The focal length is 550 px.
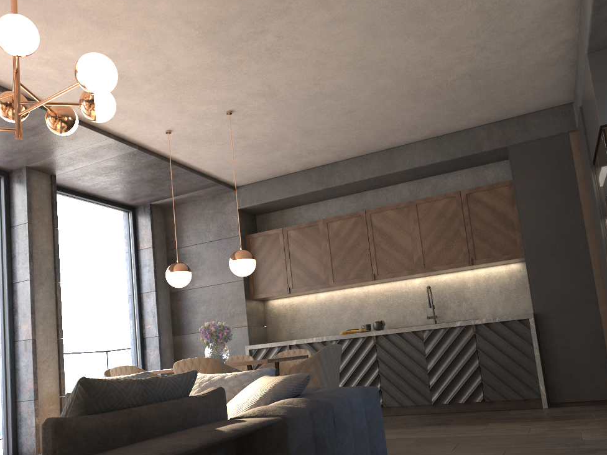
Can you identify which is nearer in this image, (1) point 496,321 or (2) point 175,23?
(2) point 175,23

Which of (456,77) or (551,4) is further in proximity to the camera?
(456,77)

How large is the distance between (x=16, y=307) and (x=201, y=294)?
236cm

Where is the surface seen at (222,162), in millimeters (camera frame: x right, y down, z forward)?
(-929, -744, 6446)

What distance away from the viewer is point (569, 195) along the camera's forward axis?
18.4 feet

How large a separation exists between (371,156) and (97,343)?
399 cm

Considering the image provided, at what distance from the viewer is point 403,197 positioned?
22.6 ft

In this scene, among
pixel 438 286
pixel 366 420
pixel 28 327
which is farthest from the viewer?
pixel 438 286

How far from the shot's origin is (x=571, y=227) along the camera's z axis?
5.56 meters

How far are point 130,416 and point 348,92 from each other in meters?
4.03

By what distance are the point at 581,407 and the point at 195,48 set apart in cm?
470

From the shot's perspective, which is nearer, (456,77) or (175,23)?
(175,23)

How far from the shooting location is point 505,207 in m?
6.02

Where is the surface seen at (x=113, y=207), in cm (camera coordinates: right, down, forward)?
(-250, -25, 731)

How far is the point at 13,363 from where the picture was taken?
17.9 feet

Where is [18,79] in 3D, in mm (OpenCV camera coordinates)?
(-1521, -788, 3034)

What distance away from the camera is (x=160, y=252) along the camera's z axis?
24.8ft

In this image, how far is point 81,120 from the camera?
16.6ft

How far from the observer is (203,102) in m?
4.96

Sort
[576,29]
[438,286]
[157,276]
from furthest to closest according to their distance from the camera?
[157,276]
[438,286]
[576,29]

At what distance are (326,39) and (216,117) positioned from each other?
1499 mm

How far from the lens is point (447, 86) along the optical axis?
5.14 metres

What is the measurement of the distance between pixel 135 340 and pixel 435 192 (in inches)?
169
